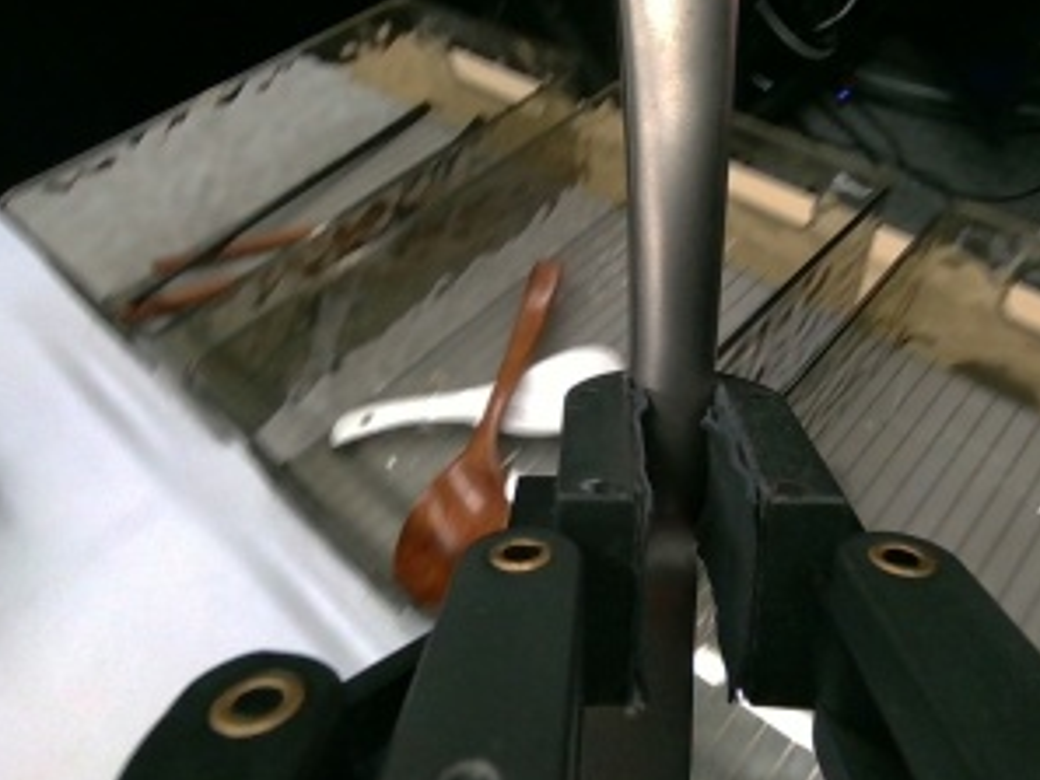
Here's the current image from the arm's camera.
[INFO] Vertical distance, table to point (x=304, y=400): 0 millimeters.
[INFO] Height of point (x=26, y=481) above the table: 0 millimeters.
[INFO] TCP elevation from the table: 190 millimeters.
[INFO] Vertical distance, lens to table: 283 millimeters.
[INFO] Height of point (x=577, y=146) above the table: 26 millimeters.
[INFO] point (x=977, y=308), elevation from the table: 31 millimeters.
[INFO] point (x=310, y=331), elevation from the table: 33 millimeters.
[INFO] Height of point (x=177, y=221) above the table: 22 millimeters.
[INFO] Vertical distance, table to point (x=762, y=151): 63 millimeters.
